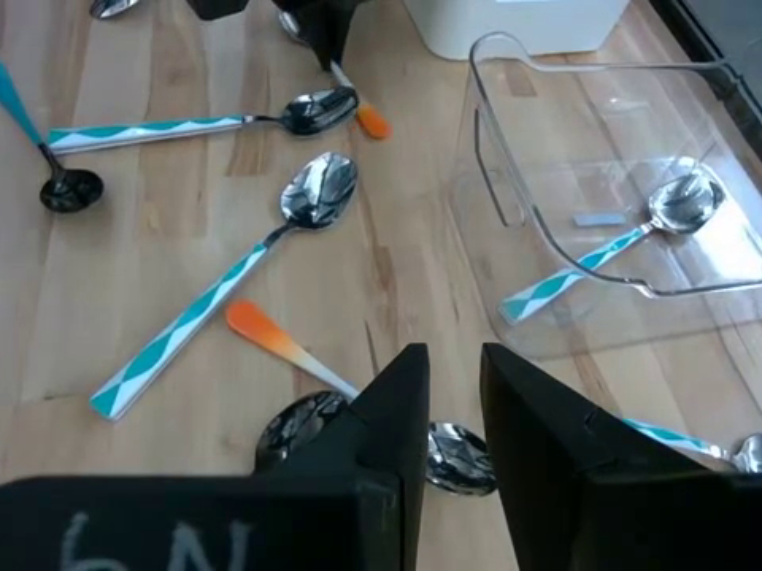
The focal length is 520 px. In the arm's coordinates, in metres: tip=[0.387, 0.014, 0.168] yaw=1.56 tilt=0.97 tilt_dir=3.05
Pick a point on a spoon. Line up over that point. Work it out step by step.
Spoon: pixel (318, 191)
Going straight down, the gripper lands at: (397, 517)
Error right in the image ≈ -0.056 m
Error up in the image ≈ 0.181 m
Image right, in the arm's axes = (cos(yaw), sin(yaw)) = (cos(1.56), sin(1.56)) = (0.011, 1.000)
Image up, in the arm's axes = (-sin(yaw), cos(yaw)) = (-1.000, 0.011)
Move = error right × image right + error up × image up = -0.056 × (0.011, 1.000) + 0.181 × (-1.000, 0.011) = (-0.182, -0.054) m
Goal = tip + move = (0.387, 0.014) + (-0.182, -0.054) = (0.205, -0.040) m
Length of the move = √((-0.182)² + (-0.054)²) = 0.190 m
Lined up before moving (within 0.02 m)? 0.190 ≥ 0.02, so no
